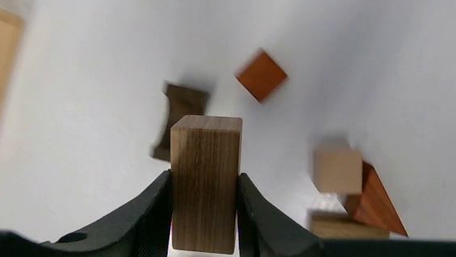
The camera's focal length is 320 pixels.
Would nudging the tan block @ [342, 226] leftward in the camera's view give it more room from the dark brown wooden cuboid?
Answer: No
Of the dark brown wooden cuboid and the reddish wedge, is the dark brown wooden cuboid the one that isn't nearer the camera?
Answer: No
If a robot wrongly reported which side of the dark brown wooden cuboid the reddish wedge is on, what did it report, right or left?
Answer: Left
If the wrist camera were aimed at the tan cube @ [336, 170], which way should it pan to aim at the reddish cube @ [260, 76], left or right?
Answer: Left
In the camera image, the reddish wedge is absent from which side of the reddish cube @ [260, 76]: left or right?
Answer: Left
